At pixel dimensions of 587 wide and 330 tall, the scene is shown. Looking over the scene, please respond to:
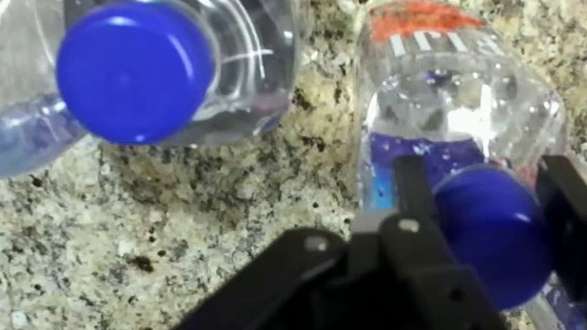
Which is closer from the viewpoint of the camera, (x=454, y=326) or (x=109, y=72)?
(x=454, y=326)

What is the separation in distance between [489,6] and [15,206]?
262 millimetres

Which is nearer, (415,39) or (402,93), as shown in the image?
(402,93)

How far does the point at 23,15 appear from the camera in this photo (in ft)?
0.58

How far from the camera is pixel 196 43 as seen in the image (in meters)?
0.14

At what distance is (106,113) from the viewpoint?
0.14m

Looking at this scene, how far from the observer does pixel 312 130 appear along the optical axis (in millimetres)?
326

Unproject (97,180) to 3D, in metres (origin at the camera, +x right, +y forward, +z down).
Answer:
(-0.099, 0.342, 0.008)

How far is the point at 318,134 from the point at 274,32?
6.24 inches

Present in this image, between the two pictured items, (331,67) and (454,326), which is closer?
(454,326)

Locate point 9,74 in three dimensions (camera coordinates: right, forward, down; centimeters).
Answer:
(-7.4, 17.6, -2.4)

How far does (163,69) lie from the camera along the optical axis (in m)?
0.13

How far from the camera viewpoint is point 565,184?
144 millimetres

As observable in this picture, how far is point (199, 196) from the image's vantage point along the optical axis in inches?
13.46

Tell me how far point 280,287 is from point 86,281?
280mm

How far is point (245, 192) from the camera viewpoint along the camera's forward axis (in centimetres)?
34.0

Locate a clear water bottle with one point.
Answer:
[464, 105]

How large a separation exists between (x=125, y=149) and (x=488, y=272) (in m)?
0.23
